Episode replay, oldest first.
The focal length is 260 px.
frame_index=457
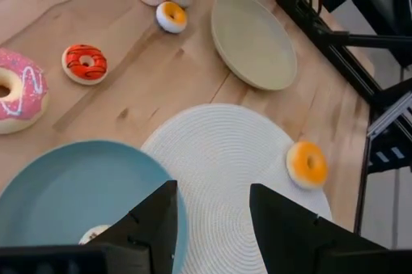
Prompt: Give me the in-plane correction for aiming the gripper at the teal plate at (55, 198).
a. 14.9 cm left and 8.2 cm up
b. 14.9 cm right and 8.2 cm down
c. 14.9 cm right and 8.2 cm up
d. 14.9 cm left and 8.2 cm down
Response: d

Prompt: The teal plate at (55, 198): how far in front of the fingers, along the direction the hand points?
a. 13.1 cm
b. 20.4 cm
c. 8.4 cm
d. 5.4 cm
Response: a

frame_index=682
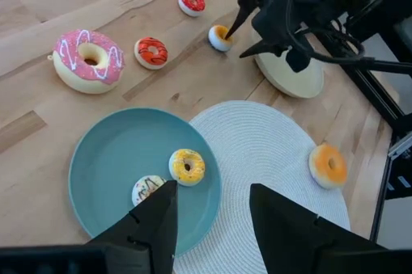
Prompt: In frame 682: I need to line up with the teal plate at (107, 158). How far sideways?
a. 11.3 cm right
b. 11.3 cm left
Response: b

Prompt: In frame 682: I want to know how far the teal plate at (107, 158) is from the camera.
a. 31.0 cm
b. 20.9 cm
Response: a

